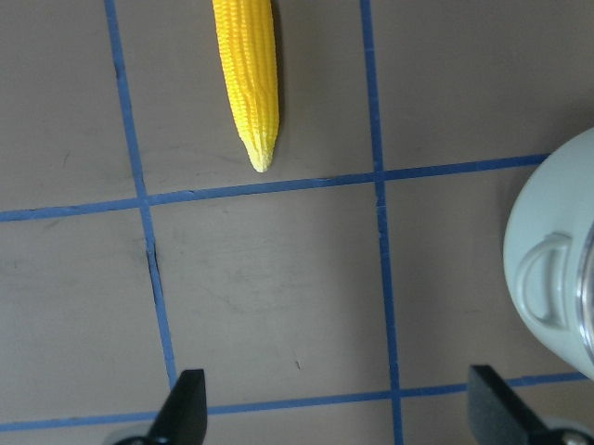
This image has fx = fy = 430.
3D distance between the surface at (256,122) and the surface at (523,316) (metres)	0.290
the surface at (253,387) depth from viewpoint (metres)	0.470
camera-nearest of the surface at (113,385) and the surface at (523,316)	surface at (523,316)
